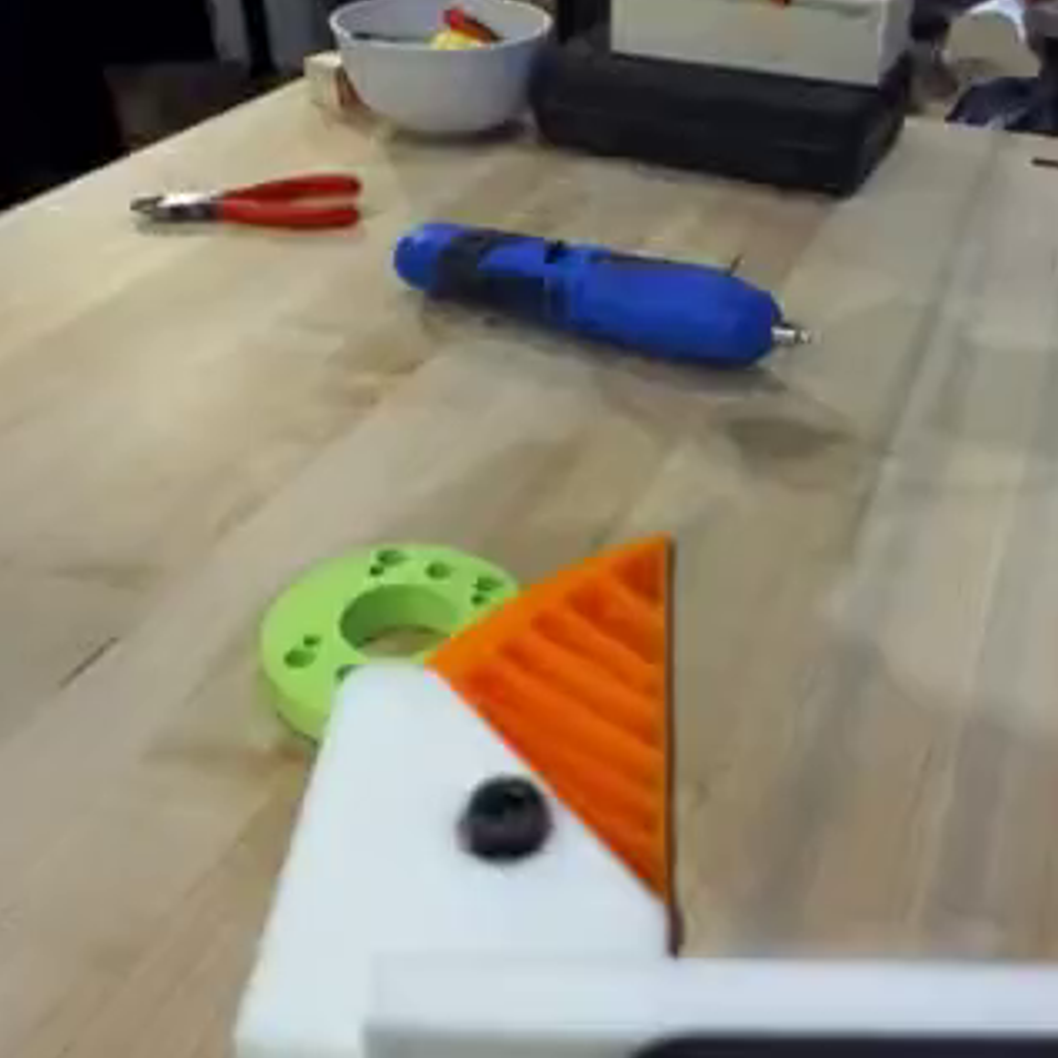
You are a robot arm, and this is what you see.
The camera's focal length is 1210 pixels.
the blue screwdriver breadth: 40 mm
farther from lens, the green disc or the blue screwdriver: the blue screwdriver
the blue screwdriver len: 215 mm
